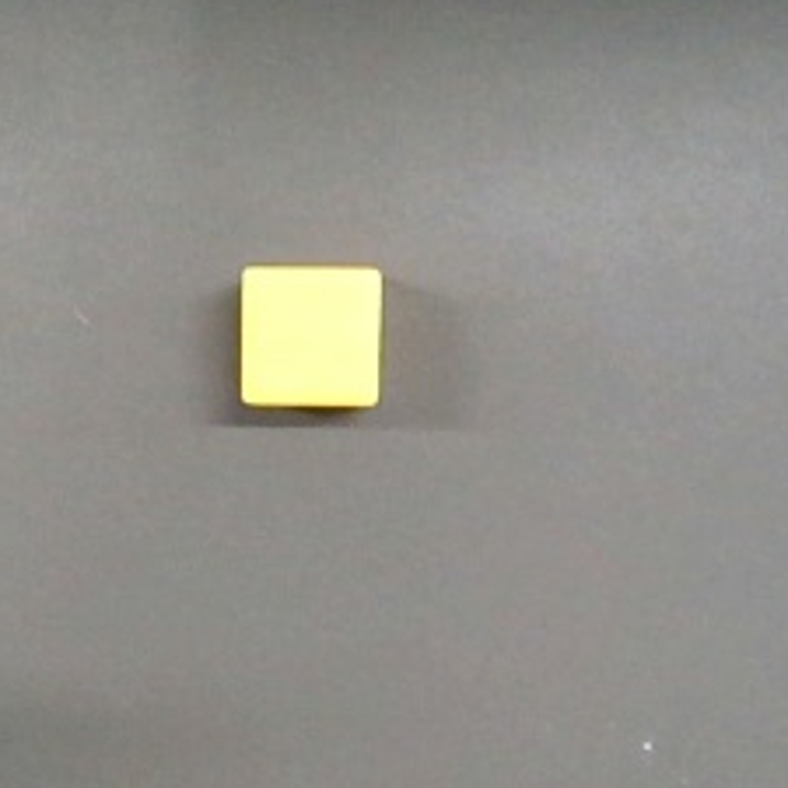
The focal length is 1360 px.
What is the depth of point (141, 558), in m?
0.558
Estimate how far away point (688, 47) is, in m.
0.514
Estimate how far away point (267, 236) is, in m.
0.533
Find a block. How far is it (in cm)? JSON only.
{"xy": [309, 316], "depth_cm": 48.6}
